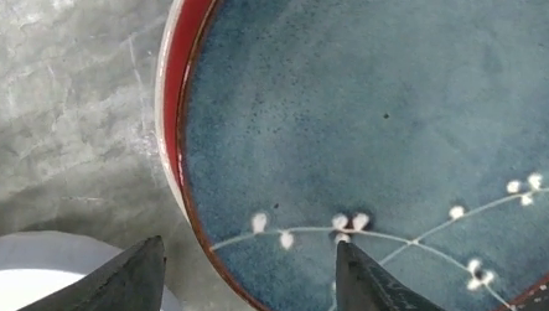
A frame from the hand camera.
So how far is point 341,217 from point 414,36?
A) 1.7 inches
B) 3.2 inches
Answer: B
What's the depth to point 390,84?
A) 16.6 inches
B) 8.7 inches
C) 31.6 inches
D) 60.2 inches
Answer: B
distance from camera to point 300,203?
A) 16.7 inches
B) 2.6 inches
C) 8.9 inches
D) 4.8 inches
Answer: C
Report the depth value at point 203,157.
A) 7.7 inches
B) 11.9 inches
Answer: A
20 inches — is point 414,36 closer than that to the camera?
A) No
B) Yes
Answer: B
is point 341,217 further away than 20 inches from cam
A) No
B) Yes
Answer: A
